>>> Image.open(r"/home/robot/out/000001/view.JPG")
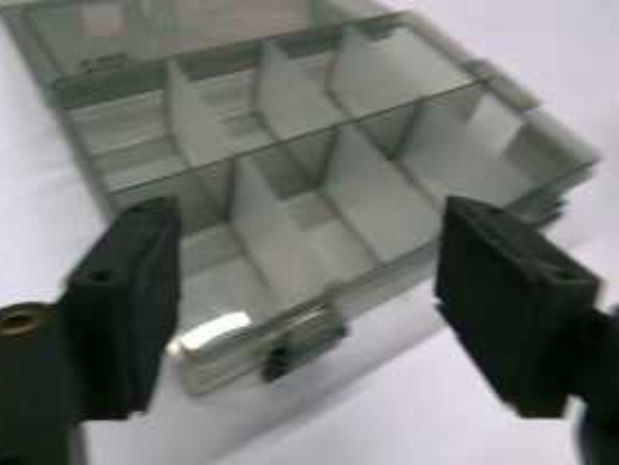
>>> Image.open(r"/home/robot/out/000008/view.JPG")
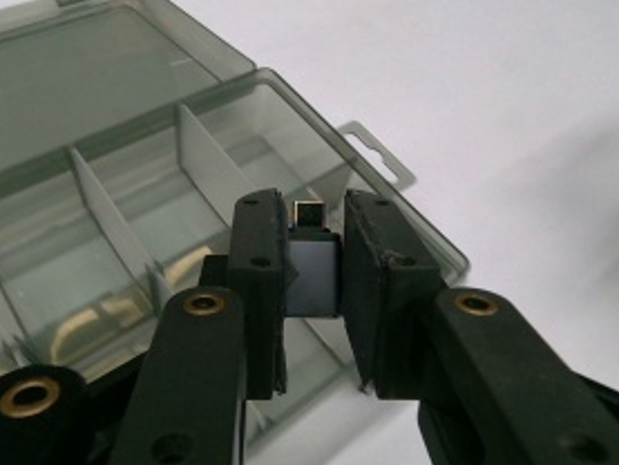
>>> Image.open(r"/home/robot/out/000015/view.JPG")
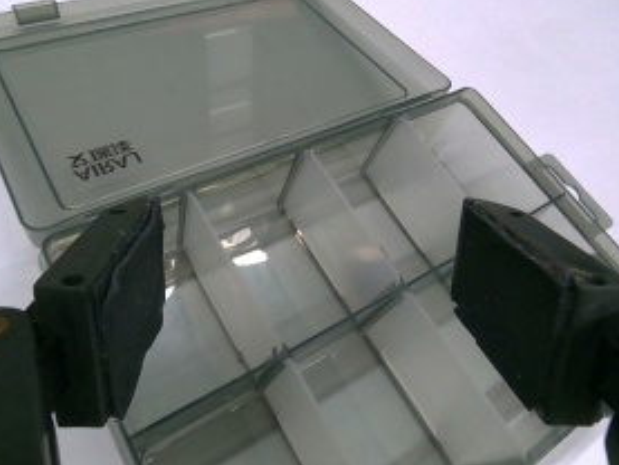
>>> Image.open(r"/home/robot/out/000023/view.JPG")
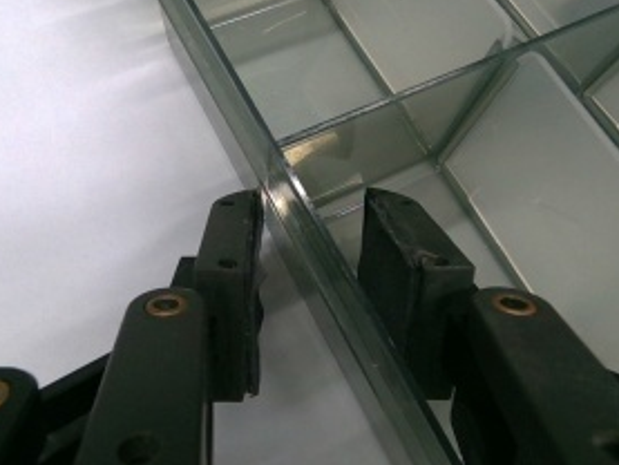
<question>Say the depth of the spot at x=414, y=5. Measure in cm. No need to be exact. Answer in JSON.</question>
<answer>{"answer_cm": 11}</answer>
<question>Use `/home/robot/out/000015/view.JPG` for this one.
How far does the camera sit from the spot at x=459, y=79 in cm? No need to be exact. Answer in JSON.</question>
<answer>{"answer_cm": 30}</answer>
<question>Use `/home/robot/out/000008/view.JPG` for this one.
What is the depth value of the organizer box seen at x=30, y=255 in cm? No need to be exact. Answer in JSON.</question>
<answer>{"answer_cm": 20}</answer>
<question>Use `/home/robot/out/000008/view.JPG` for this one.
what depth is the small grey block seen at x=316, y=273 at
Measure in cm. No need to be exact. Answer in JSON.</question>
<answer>{"answer_cm": 10}</answer>
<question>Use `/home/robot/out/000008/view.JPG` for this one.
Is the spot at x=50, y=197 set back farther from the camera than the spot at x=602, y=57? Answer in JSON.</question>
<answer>{"answer": false}</answer>
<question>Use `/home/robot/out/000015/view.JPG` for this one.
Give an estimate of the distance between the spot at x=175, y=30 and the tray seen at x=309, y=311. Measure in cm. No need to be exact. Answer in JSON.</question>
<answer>{"answer_cm": 17}</answer>
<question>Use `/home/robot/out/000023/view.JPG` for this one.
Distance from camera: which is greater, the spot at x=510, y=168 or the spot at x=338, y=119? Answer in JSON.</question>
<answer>{"answer": "spot at x=510, y=168"}</answer>
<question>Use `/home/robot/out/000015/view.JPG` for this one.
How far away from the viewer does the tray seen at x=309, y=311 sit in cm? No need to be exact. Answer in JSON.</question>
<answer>{"answer_cm": 20}</answer>
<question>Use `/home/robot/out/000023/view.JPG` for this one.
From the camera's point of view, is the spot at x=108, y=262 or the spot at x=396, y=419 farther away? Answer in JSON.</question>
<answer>{"answer": "spot at x=108, y=262"}</answer>
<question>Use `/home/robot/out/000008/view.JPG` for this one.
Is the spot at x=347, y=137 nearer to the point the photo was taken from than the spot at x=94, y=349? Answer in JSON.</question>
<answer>{"answer": false}</answer>
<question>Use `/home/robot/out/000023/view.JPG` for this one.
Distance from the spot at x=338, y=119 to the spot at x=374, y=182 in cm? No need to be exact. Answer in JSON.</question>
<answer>{"answer_cm": 4}</answer>
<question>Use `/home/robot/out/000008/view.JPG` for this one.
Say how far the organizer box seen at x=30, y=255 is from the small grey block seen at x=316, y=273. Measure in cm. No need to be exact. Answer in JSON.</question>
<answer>{"answer_cm": 16}</answer>
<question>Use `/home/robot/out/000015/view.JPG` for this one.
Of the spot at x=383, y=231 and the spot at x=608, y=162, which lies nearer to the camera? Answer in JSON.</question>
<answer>{"answer": "spot at x=383, y=231"}</answer>
